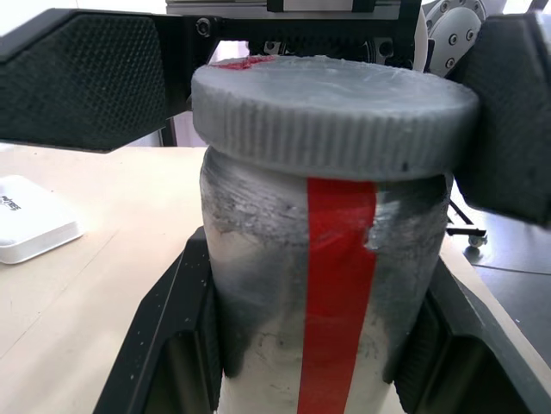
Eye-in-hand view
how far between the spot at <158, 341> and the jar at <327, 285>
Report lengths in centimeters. Somewhere around 3.0 cm.
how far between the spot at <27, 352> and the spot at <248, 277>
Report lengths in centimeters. Somewhere around 27.1 cm.
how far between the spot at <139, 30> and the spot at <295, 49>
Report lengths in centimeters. Somewhere around 4.7 cm.
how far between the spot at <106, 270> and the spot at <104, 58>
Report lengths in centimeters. Somewhere around 30.2 cm.
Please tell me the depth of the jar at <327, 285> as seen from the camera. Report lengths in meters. Estimated at 0.055 m.
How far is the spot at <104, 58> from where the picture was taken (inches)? Depth: 2.5 in.
